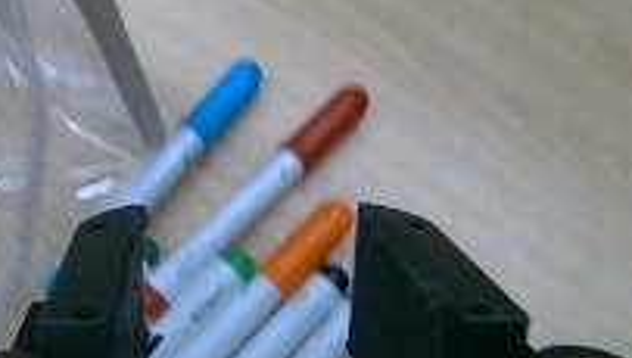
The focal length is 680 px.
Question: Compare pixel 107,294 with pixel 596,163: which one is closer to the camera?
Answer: pixel 107,294

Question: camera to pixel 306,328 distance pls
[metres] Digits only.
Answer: 0.265

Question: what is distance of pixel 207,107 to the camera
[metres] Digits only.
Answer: 0.285

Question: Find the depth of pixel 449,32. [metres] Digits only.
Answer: 0.342

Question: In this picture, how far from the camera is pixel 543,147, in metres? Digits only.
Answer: 0.326

